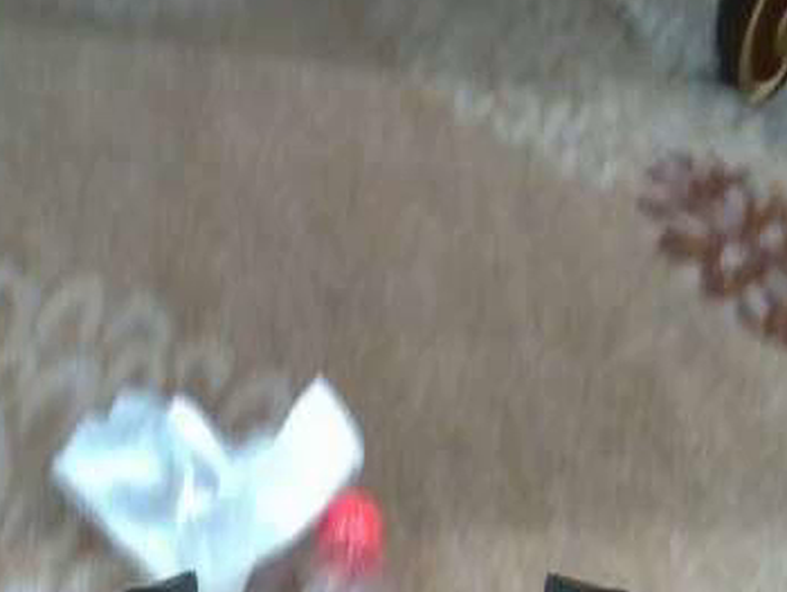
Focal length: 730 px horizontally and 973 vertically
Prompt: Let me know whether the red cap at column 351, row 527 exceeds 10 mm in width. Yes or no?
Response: Yes

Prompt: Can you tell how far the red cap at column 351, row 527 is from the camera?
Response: Around 343 mm

